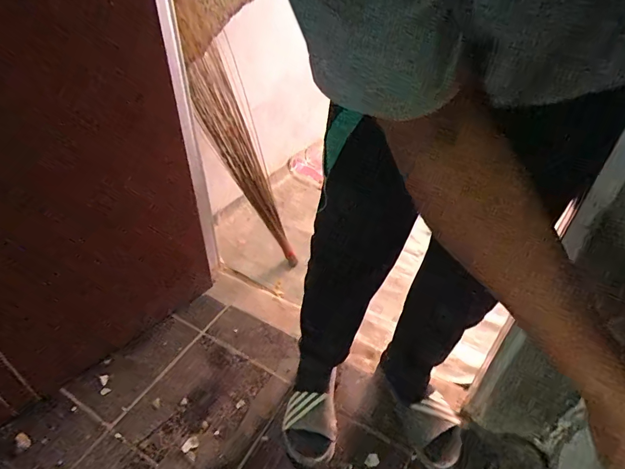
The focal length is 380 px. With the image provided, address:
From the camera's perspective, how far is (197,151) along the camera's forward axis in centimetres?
107.5

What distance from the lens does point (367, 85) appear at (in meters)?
0.298

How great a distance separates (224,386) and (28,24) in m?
0.873

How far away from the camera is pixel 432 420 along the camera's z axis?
35.56 inches

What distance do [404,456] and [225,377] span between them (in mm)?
479

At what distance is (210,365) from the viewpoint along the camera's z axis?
1.041 metres

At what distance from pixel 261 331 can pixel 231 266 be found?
1.116 feet

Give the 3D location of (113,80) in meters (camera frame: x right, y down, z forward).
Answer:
(-0.307, -0.238, 0.590)

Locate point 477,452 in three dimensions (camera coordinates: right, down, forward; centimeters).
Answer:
(37.4, 49.5, 86.7)

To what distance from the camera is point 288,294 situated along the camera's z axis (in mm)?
1279

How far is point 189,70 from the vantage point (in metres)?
1.039

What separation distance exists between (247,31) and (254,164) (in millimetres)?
447

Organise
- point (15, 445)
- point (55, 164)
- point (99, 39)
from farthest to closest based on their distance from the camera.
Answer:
1. point (15, 445)
2. point (99, 39)
3. point (55, 164)

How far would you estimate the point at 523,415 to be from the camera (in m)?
0.826

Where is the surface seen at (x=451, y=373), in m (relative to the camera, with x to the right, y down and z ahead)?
(0.377, 0.375, 1.034)

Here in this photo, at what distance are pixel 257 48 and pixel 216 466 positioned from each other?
1261 mm

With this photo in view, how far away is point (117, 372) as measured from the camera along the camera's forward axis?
1.001 m

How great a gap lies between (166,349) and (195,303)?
185 millimetres

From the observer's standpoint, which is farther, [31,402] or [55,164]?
[31,402]

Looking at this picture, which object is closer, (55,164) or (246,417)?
(55,164)

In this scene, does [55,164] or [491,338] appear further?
[491,338]

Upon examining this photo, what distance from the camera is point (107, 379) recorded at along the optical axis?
0.990 metres

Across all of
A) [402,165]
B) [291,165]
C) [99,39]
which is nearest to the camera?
[402,165]
